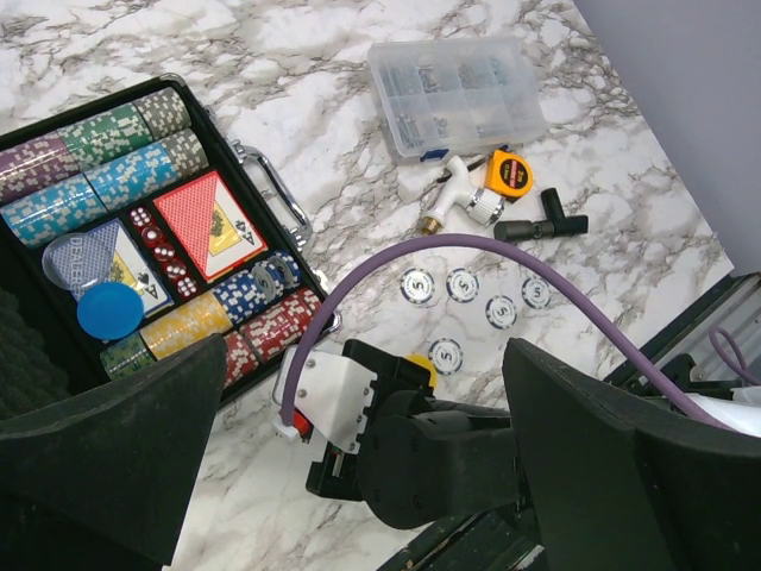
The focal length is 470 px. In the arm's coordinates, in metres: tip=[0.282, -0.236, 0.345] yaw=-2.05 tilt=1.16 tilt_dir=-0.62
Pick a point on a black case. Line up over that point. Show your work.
Black case: pixel (224, 152)
Spot straight below the gripper: (299, 380)
Error right in the picture ≈ -0.061 m
Error up in the picture ≈ 0.225 m
Picture right, in the arm's axes = (cos(yaw), sin(yaw)) = (cos(-2.05), sin(-2.05)) = (-0.461, -0.887)
Picture up, in the arm's axes = (-sin(yaw), cos(yaw)) = (0.887, -0.461)
Move = error right * picture right + error up * picture up = -0.061 * (-0.461, -0.887) + 0.225 * (0.887, -0.461) = (0.228, -0.050) m
Target = tip + move = (0.282, -0.236) + (0.228, -0.050) = (0.510, -0.286) m
Distance to move = sqrt(0.228^2 + (-0.050)^2) = 0.233 m
Lined up before the move (within 0.02 m)? 0.233 >= 0.02, so no
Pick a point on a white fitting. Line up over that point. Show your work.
White fitting: pixel (452, 196)
Spot straight below the gripper: (299, 380)
Error right in the picture ≈ 0.188 m
Error up in the picture ≈ 0.222 m
Picture right, in the arm's axes = (cos(yaw), sin(yaw)) = (cos(-2.05), sin(-2.05)) = (-0.461, -0.887)
Picture up, in the arm's axes = (-sin(yaw), cos(yaw)) = (0.887, -0.461)
Move = error right * picture right + error up * picture up = 0.188 * (-0.461, -0.887) + 0.222 * (0.887, -0.461) = (0.110, -0.269) m
Target = tip + move = (0.282, -0.236) + (0.110, -0.269) = (0.392, -0.505) m
Distance to move = sqrt(0.110^2 + (-0.269)^2) = 0.291 m
Lined up before the move (within 0.02 m)? 0.291 >= 0.02, so no
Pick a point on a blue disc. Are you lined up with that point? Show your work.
Blue disc: pixel (111, 311)
Spot straight below the gripper: (299, 380)
Error right in the picture ≈ -0.139 m
Error up in the picture ≈ 0.064 m
Picture right, in the arm's axes = (cos(yaw), sin(yaw)) = (cos(-2.05), sin(-2.05)) = (-0.461, -0.887)
Picture up, in the arm's axes = (-sin(yaw), cos(yaw)) = (0.887, -0.461)
Move = error right * picture right + error up * picture up = -0.139 * (-0.461, -0.887) + 0.064 * (0.887, -0.461) = (0.121, 0.094) m
Target = tip + move = (0.282, -0.236) + (0.121, 0.094) = (0.403, -0.142) m
Distance to move = sqrt(0.121^2 + 0.094^2) = 0.153 m
Lined up (within 0.02 m)? 0.153 >= 0.02, so no
